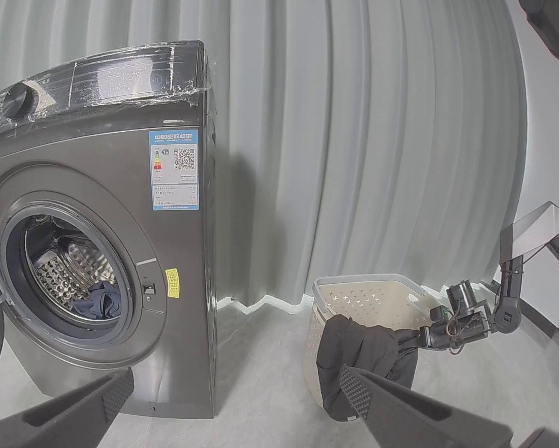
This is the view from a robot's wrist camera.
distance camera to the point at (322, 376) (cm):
49.9
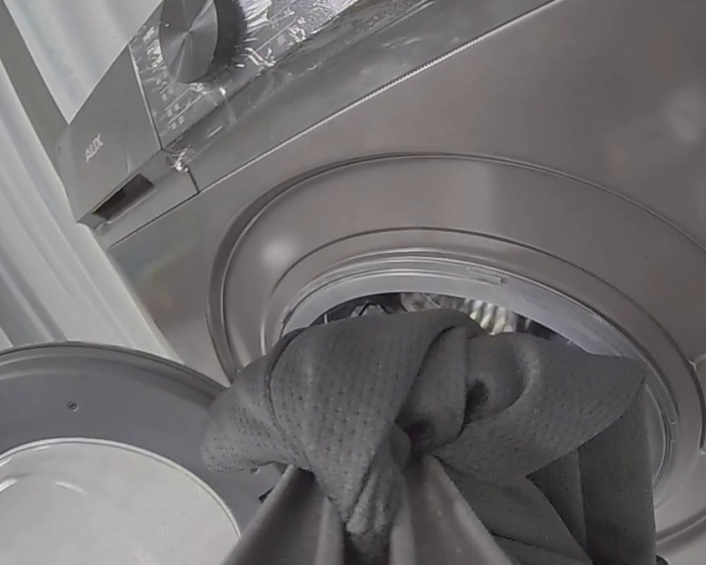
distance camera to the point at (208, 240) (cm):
32.7
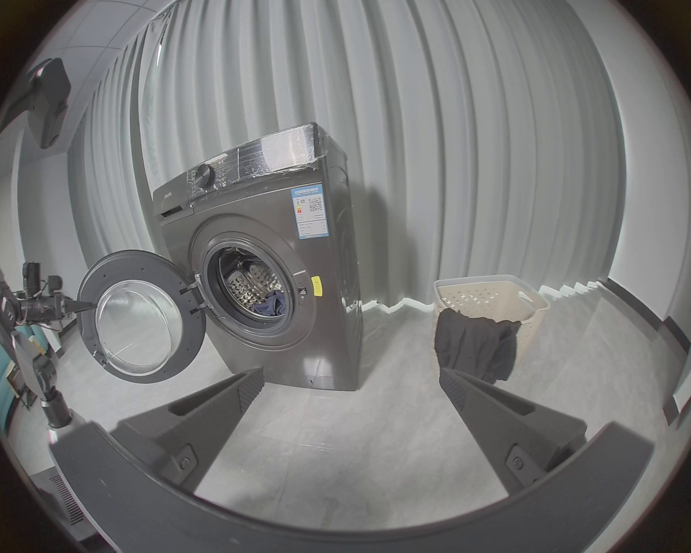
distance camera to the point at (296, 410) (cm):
61.3
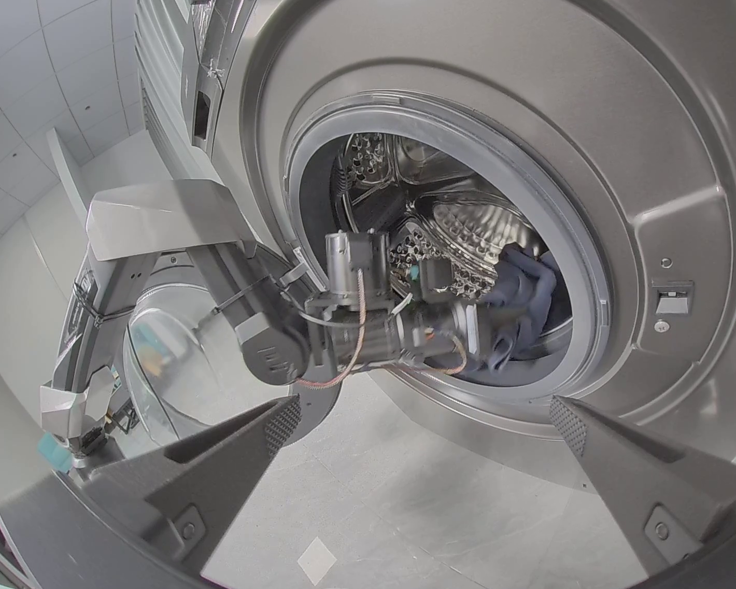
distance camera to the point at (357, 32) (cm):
10.2
